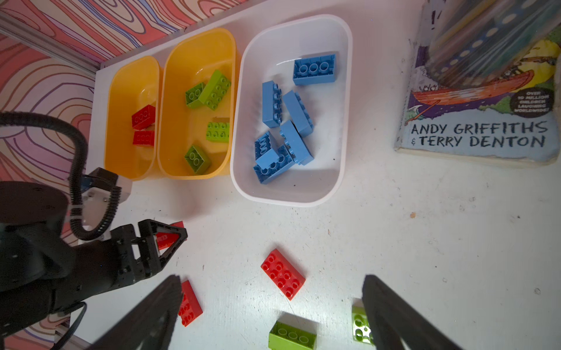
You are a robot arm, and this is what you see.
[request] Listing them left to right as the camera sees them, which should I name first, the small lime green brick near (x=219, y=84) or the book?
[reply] the small lime green brick
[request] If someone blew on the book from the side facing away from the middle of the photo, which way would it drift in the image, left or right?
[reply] left
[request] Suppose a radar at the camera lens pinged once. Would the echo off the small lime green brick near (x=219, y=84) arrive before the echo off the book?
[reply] no
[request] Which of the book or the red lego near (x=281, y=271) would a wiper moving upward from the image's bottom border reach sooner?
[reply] the red lego
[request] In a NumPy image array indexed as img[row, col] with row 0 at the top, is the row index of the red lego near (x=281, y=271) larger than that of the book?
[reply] yes
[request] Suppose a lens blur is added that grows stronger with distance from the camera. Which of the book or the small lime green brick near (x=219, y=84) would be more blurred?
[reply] the small lime green brick
